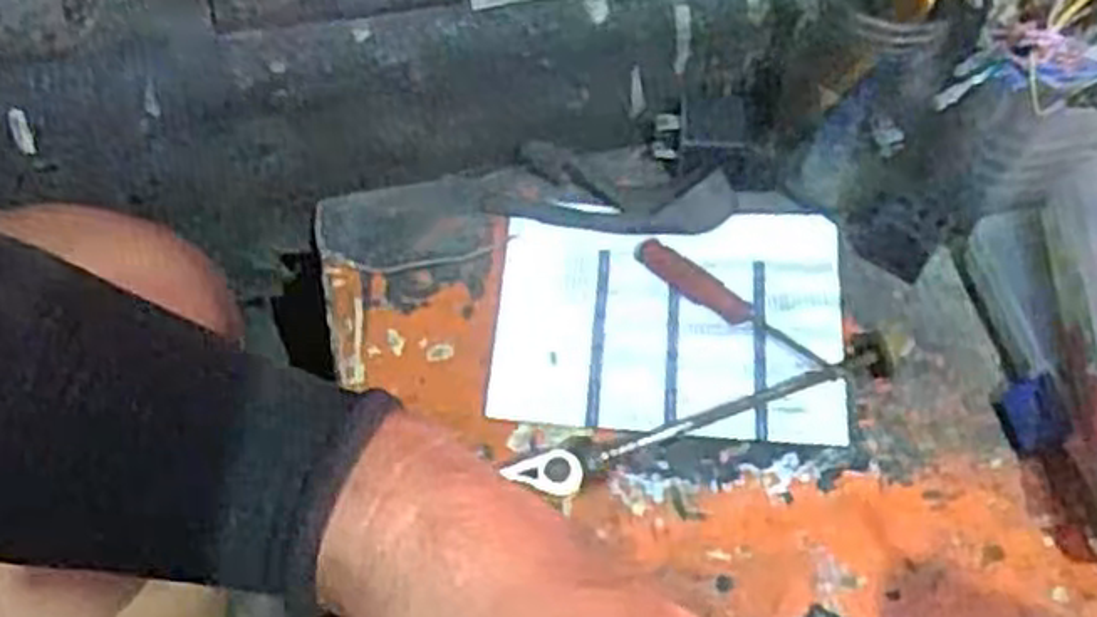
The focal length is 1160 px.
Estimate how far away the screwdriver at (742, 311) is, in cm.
47.9
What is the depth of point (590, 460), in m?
0.434
